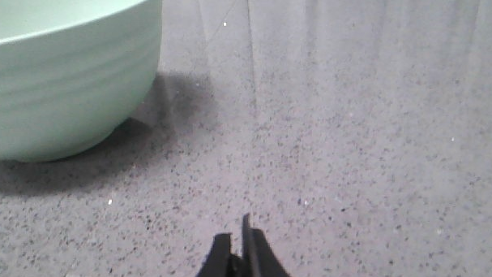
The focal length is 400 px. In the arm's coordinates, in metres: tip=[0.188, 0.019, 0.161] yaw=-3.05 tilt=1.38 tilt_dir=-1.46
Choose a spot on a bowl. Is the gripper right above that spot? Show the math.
Bowl: at (68, 46)
Spot straight below the gripper: below the picture
Gap right in the picture ≈ -0.082 m
Gap up in the picture ≈ 0.119 m
Picture right, in the arm's axes = (cos(yaw), sin(yaw)) = (cos(-3.05), sin(-3.05)) = (-0.996, -0.091)
Picture up, in the arm's axes = (-sin(yaw), cos(yaw)) = (0.091, -0.996)
Move = gap right × picture right + gap up × picture up = -0.082 × (-0.996, -0.091) + 0.119 × (0.091, -0.996) = (0.093, -0.111) m
New position = tip + move = (0.188, 0.019) + (0.093, -0.111) = (0.281, -0.092) m
Distance to move = √(0.093² + (-0.111)²) = 0.145 m
Lined up (within 0.02 m)? 0.145 ≥ 0.02, so no
